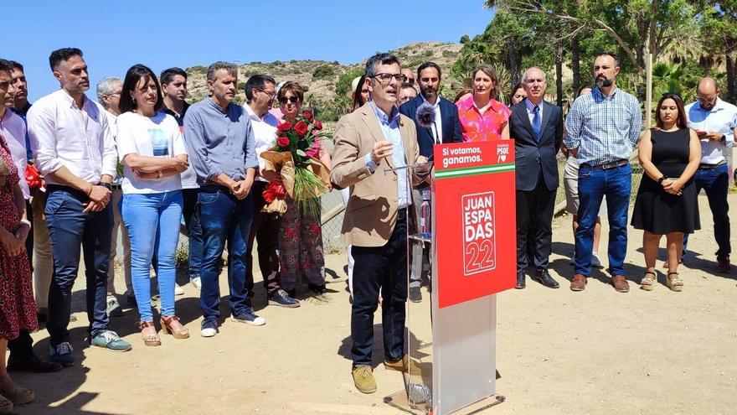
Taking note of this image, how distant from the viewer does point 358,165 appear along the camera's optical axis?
3734 millimetres

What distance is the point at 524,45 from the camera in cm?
4247

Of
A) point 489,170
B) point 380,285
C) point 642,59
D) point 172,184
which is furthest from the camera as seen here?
point 642,59

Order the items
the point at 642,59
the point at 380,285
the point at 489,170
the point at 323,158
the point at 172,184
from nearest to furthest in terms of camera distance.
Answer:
the point at 489,170 → the point at 380,285 → the point at 172,184 → the point at 323,158 → the point at 642,59

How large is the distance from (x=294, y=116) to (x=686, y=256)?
16.8ft

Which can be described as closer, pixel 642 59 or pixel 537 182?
pixel 537 182

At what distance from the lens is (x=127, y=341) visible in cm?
524

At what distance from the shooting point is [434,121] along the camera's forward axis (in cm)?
397

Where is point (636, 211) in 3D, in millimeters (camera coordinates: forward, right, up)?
(6828, 2922, -46)

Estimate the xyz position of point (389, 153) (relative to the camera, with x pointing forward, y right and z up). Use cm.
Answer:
(360, 12, 31)

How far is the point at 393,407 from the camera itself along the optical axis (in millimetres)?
3975

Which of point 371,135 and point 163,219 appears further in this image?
point 163,219

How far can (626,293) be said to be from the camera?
254 inches

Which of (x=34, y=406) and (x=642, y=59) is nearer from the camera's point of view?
(x=34, y=406)

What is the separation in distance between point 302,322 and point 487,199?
274 centimetres

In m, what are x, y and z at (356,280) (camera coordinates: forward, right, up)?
(4.18, -0.08, -0.49)

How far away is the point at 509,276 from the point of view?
3.84 metres

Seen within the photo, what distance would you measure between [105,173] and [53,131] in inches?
20.1

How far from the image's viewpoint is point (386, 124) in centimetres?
418

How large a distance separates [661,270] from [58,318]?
6.33 metres

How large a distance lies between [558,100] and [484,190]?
3905cm

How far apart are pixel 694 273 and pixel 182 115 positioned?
5899 mm

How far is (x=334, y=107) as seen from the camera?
62312mm
